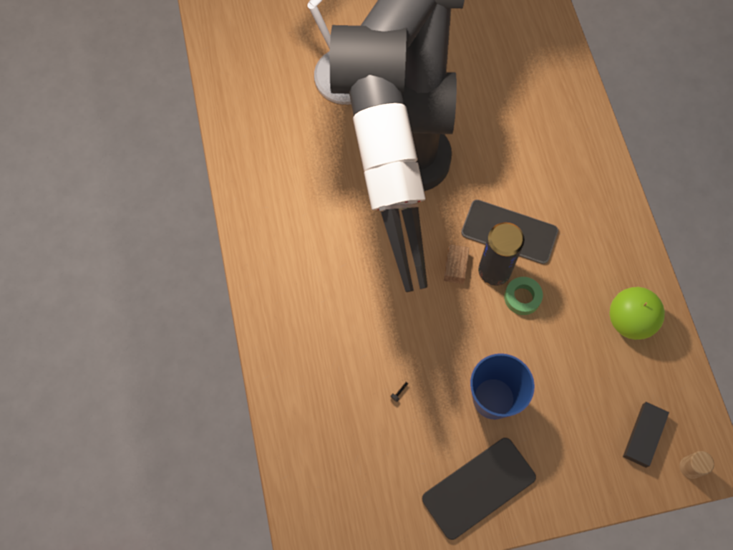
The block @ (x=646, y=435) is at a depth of 1.2 meters.
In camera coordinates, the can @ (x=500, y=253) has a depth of 1.2 meters.
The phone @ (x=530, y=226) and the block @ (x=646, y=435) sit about 0.4 meters from each other.
